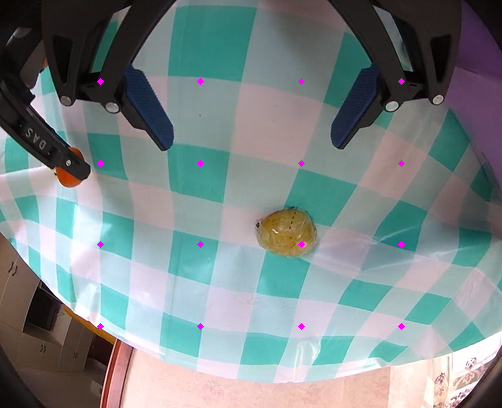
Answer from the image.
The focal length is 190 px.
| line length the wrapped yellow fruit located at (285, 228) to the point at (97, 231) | 9.8 inches |
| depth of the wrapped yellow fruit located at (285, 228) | 6.8 inches |
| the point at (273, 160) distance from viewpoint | 5.9 inches |
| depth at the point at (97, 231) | 8.1 inches |
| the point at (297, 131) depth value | 5.2 inches |
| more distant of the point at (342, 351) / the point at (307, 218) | the point at (342, 351) |
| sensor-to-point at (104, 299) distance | 7.8 inches |
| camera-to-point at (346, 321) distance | 8.3 inches |
